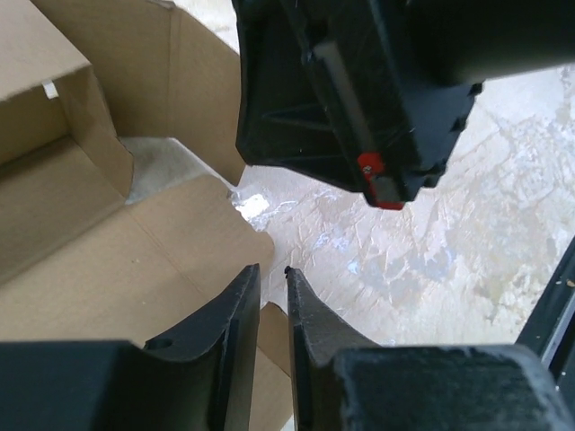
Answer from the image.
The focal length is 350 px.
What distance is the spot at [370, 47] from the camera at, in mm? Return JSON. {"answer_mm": 67}
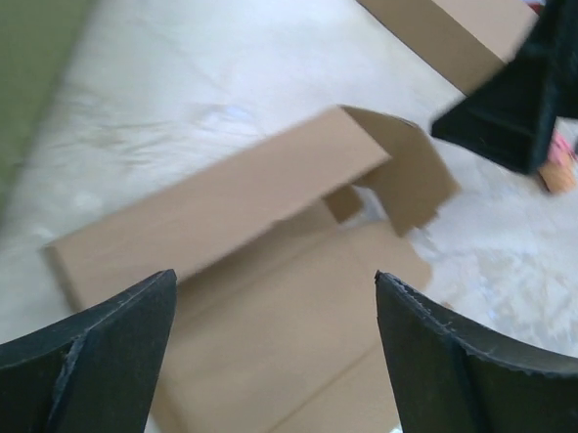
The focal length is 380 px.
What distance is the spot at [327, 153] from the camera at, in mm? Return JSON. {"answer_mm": 229}
